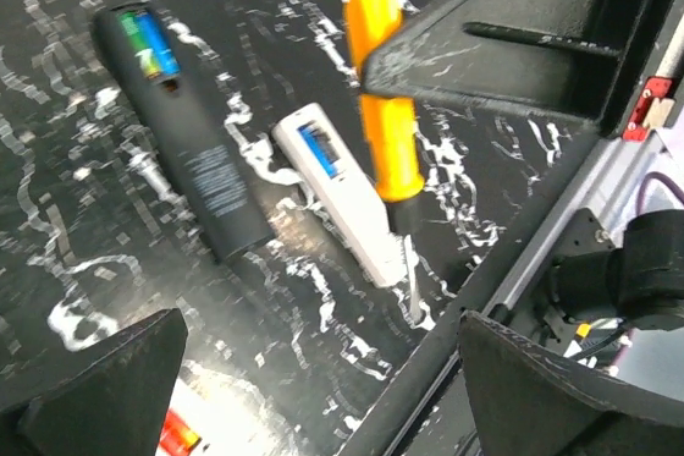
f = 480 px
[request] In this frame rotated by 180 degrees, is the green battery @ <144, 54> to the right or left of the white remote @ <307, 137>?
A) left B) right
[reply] B
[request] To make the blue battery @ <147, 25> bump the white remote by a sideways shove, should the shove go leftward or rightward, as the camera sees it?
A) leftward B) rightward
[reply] B
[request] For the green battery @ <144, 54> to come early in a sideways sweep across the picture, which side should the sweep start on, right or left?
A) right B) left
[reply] B
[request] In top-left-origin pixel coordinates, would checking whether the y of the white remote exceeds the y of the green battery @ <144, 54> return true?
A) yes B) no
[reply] A
